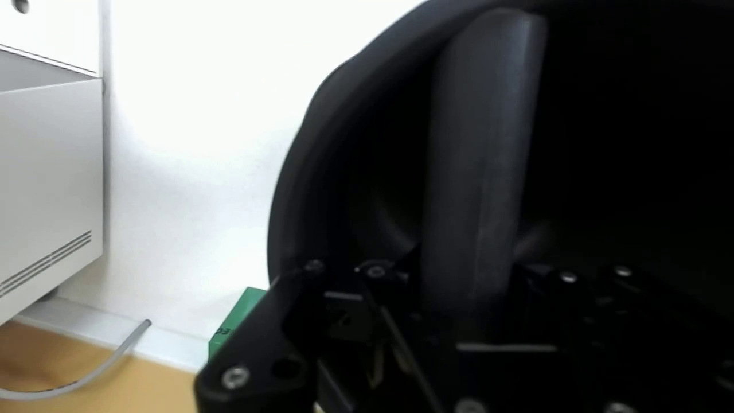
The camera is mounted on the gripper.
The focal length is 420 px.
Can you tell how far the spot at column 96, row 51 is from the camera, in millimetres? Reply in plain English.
466 mm or so.
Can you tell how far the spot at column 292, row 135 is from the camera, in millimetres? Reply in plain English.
498 mm or so.
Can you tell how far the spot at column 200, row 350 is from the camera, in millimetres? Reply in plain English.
614 mm or so.
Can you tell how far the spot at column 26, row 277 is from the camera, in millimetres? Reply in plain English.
461 mm or so.
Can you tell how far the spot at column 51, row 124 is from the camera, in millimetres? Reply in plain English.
431 mm or so.
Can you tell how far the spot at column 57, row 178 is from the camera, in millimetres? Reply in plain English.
459 mm or so.
